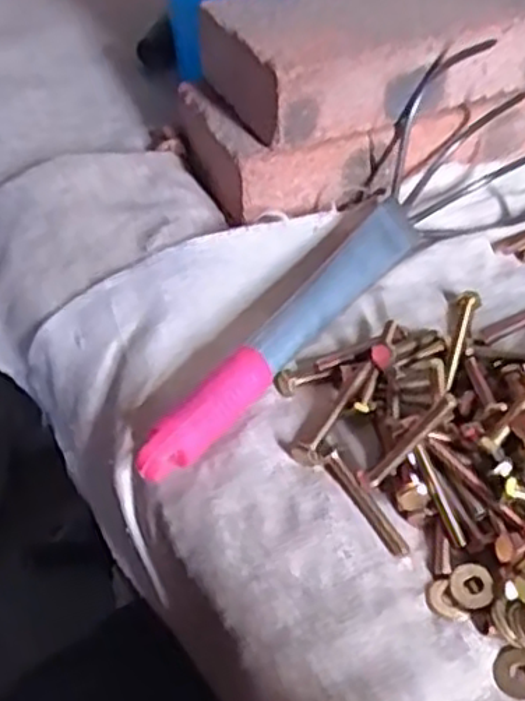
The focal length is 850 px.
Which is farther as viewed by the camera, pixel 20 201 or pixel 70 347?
pixel 20 201

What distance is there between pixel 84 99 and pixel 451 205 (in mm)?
276

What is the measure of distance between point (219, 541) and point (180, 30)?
400mm

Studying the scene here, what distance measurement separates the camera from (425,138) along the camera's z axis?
0.556 metres

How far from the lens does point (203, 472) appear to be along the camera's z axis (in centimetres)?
42.5

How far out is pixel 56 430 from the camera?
1.635ft

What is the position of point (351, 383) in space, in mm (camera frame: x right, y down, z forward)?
(47, 18, 447)

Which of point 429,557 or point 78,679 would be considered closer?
point 429,557

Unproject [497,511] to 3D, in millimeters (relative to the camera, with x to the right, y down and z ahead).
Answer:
(109, 75, 389)

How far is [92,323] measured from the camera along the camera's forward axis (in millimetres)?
477

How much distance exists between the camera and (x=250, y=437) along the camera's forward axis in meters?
0.435

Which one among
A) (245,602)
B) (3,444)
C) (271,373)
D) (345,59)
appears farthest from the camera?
(3,444)

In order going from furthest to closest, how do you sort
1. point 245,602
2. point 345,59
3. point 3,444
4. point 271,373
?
1. point 3,444
2. point 345,59
3. point 271,373
4. point 245,602

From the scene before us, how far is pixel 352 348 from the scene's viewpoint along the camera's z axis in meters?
0.472

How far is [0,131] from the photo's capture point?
0.593 metres

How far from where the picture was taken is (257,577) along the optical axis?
1.268 feet

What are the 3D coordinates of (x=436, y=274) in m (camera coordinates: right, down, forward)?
(0.107, -0.046, 0.527)

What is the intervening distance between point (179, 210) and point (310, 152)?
0.285ft

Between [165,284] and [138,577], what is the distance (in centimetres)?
16.4

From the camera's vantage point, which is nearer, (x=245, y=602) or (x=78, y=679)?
(x=245, y=602)

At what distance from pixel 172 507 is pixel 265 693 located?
0.103 meters

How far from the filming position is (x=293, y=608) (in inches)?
14.85

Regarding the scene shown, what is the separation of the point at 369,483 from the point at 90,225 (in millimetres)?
236
